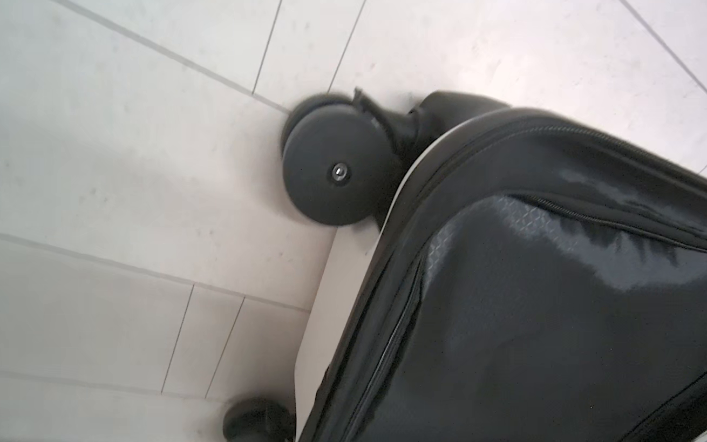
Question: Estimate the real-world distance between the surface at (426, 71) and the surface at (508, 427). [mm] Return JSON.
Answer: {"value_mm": 261}

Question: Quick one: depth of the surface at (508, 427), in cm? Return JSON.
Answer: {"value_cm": 28.0}

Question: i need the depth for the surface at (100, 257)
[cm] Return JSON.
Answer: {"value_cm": 23.6}

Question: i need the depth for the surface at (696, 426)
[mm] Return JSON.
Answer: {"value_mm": 303}

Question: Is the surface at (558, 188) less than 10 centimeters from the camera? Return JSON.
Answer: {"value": false}

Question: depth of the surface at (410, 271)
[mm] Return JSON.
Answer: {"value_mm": 173}

